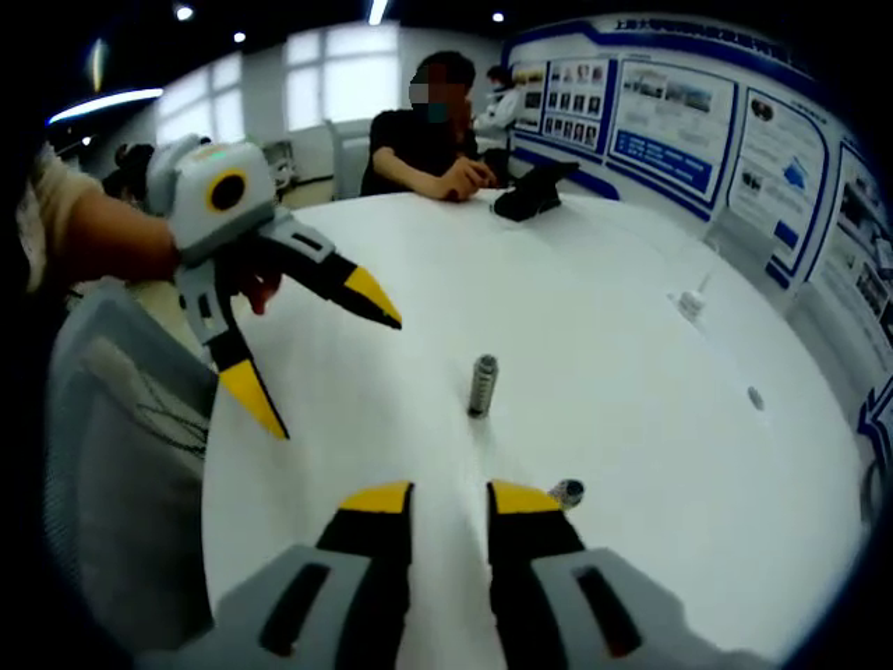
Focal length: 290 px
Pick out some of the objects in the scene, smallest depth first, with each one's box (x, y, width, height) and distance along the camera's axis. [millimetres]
silver metal cylinder: [548, 479, 37, 32], 118 mm
silver metal cylinder: [467, 355, 31, 62], 174 mm
small white plastic object: [677, 290, 28, 32], 308 mm
gray mesh chair: [325, 119, 46, 81], 914 mm

